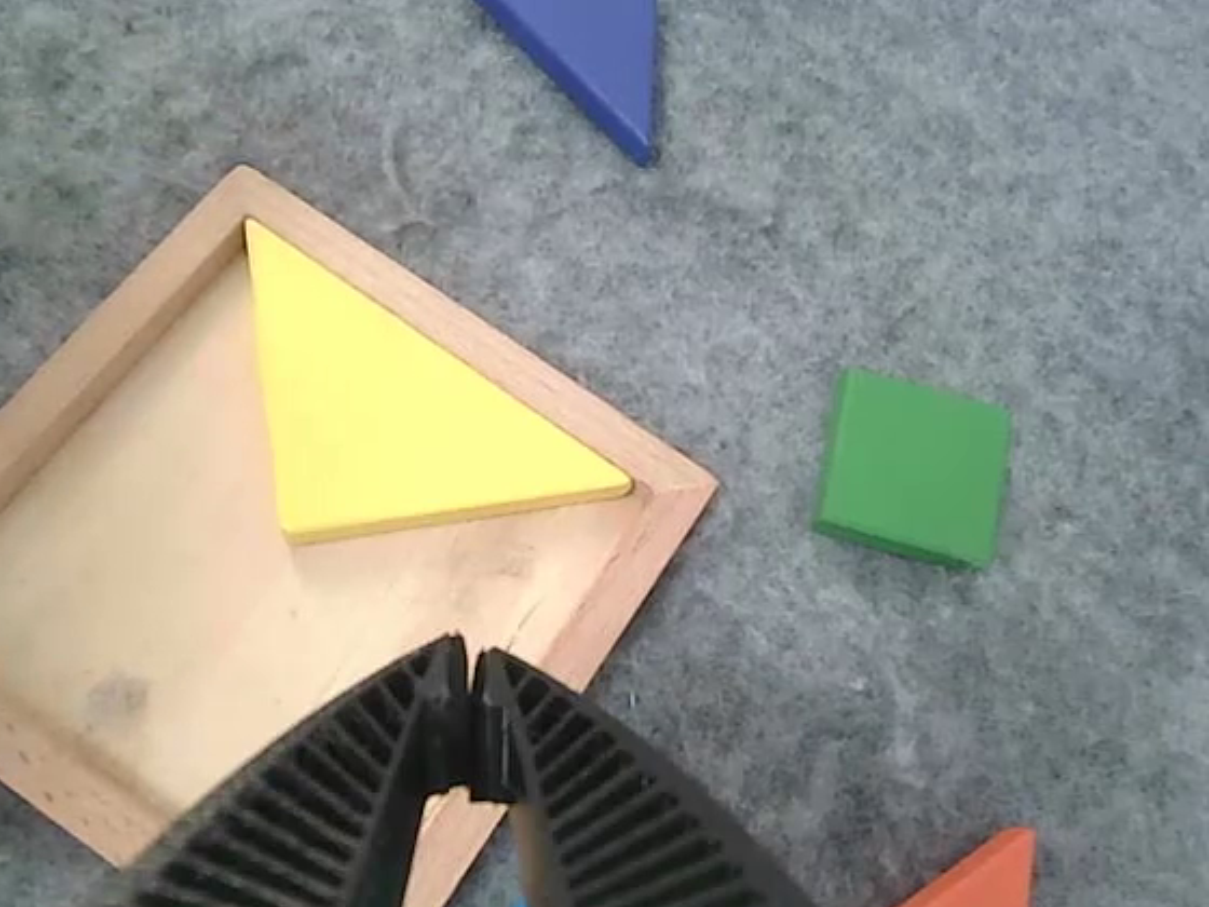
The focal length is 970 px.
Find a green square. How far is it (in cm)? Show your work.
Position in the image: (912, 465)
Edges: (825, 450), (1004, 491)
Size in the image = sqrt((1004 - 825)**2 + (491 - 450)**2) = 184 px
Real size ~ 3.8 cm
Distance from the camera = focal length * real size / size in the image = 970 * 3.8 / 184 = 20.0 cm
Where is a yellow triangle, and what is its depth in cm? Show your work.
Position in the image: (378, 420)
Edges: (314, 541), (444, 350)
Size in the image = sqrt((444 - 314)**2 + (541 - 350)**2) = 231 px
Real size ~ 4.7 cm
Distance from the camera = focal length * real size / size in the image = 970 * 4.7 / 231 = 19.7 cm
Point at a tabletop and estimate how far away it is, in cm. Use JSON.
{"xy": [1037, 193], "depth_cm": 23.5}
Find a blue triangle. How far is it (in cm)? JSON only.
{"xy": [588, 50], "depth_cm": 22.5}
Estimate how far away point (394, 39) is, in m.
0.231
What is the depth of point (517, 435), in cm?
19.5
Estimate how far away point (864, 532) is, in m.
0.197
